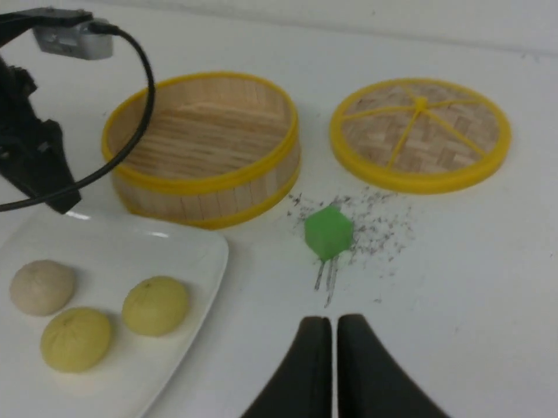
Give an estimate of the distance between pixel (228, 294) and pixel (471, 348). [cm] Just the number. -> 22.5
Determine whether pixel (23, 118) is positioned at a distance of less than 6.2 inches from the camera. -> No.
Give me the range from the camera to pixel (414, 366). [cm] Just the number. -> 43.2
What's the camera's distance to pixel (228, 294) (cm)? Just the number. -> 50.5
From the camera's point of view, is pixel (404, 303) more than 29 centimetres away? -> Yes.
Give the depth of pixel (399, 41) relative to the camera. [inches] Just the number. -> 34.1
